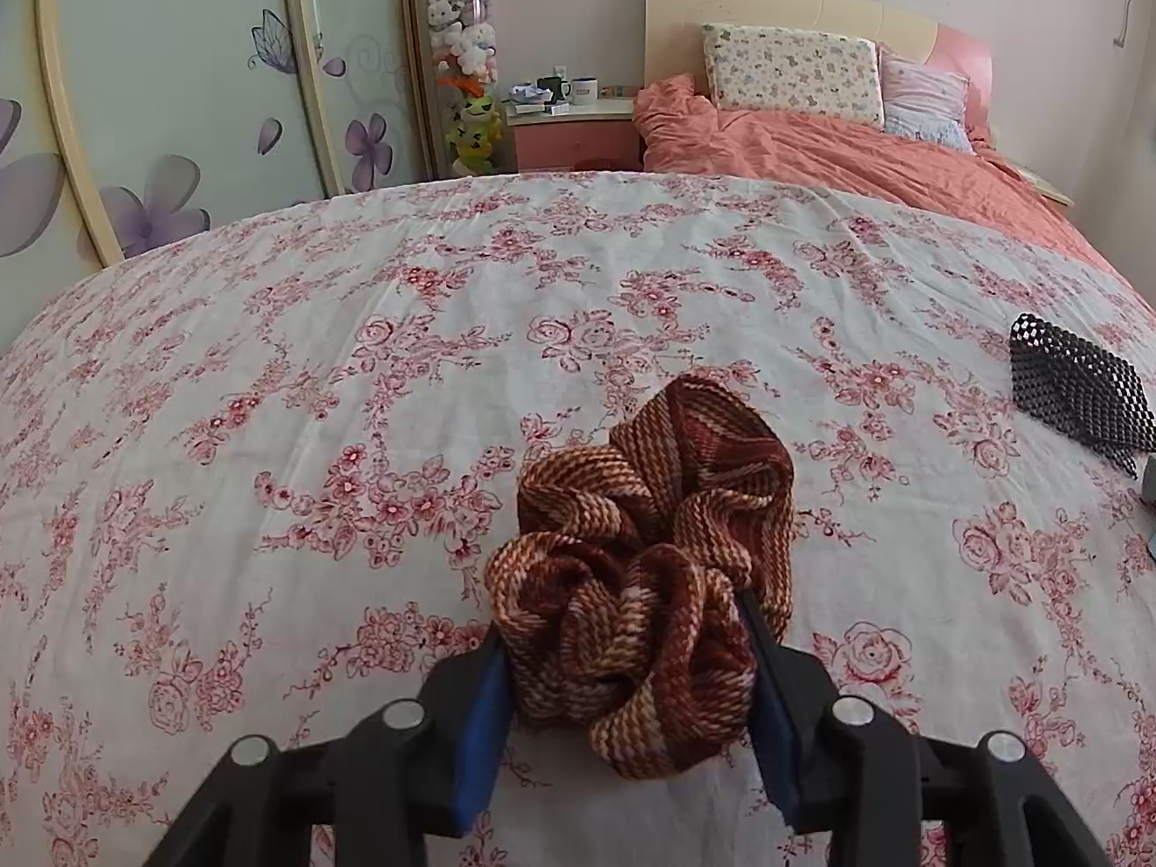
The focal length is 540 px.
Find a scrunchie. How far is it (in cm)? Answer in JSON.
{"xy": [650, 581], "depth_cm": 10.2}
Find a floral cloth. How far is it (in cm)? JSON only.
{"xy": [283, 442], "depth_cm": 16.6}
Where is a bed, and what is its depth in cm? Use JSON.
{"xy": [850, 154], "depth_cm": 128.1}
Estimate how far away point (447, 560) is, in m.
0.139
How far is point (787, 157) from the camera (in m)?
1.138
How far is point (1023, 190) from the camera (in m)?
1.303
